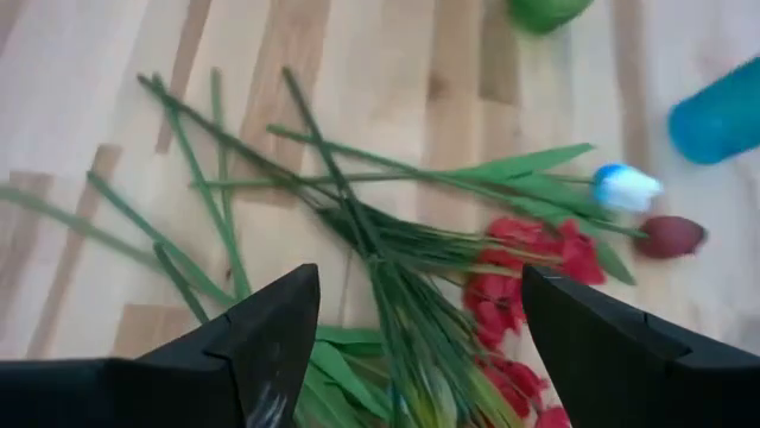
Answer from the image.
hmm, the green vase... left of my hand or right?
right

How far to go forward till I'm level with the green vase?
272 millimeters

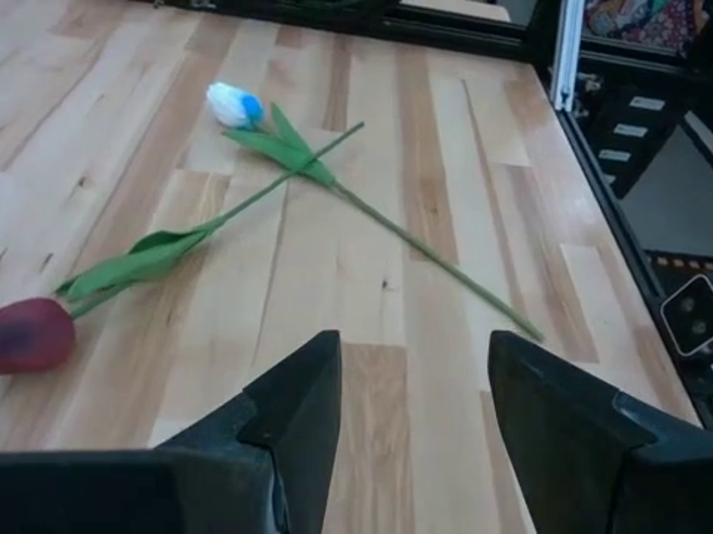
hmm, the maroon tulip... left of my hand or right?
left

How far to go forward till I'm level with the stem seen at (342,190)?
288 millimeters

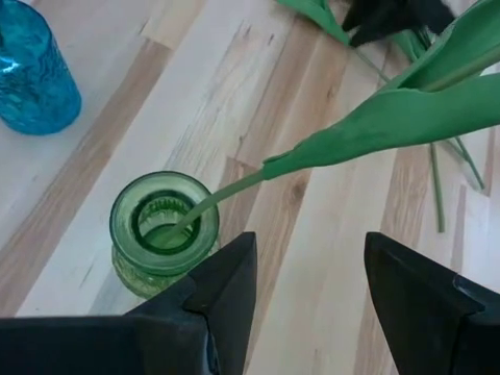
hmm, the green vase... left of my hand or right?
left

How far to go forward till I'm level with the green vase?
37 millimeters

